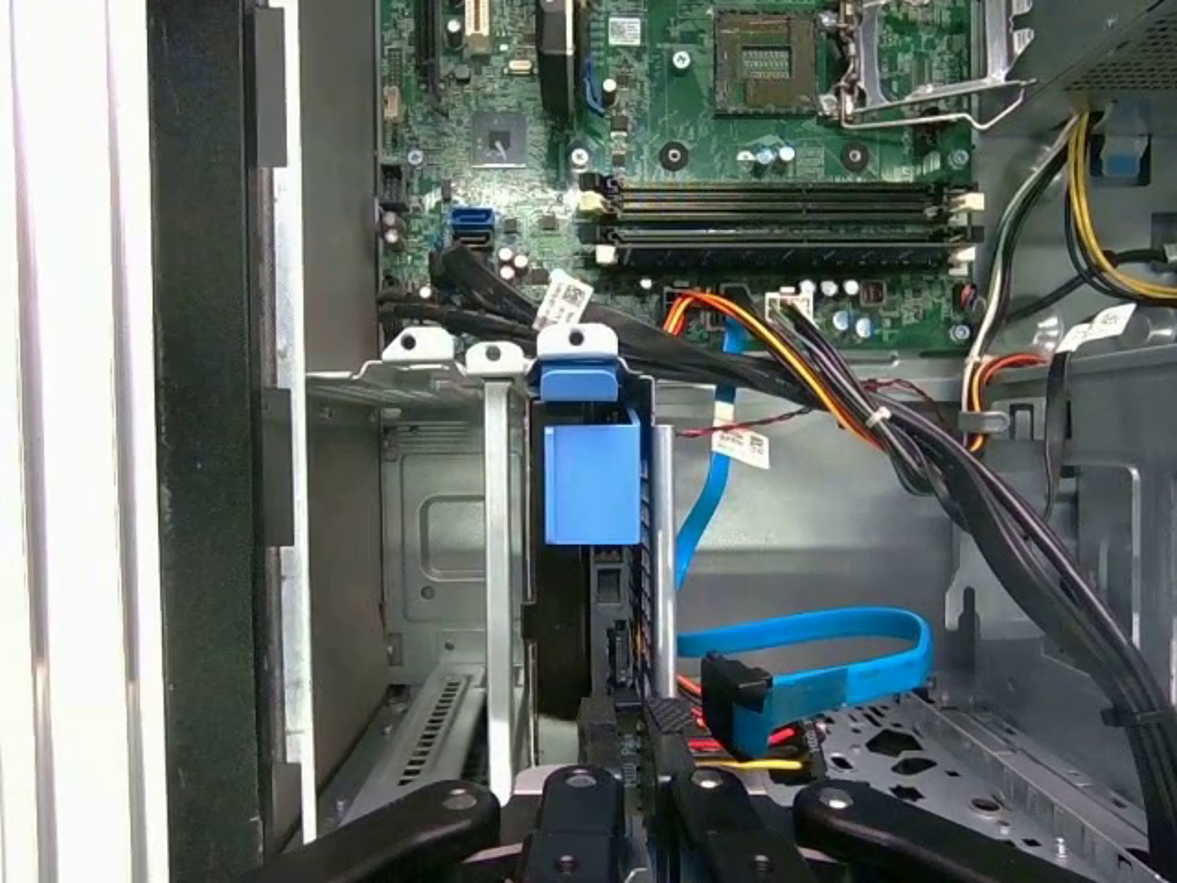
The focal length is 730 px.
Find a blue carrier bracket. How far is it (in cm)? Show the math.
Position in the image: (591, 458)
Endpoints: (582, 326), (597, 542)
Size in the image = sqrt((597 - 582)**2 + (542 - 326)**2) = 217 px
Real size ~ 4.7 cm
Distance from the camera = focal length * real size / size in the image = 730 * 4.7 / 217 = 15.8 cm
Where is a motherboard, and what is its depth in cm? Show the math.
Position in the image: (639, 148)
Endpoints: (379, 176), (970, 176)
Size in the image = 970 - 379 = 591 px
Real size ~ 24.5 cm
Distance from the camera = focal length * real size / size in the image = 730 * 24.5 / 591 = 30.3 cm
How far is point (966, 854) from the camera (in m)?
0.095
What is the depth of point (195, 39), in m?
0.140
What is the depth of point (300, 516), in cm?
14.9
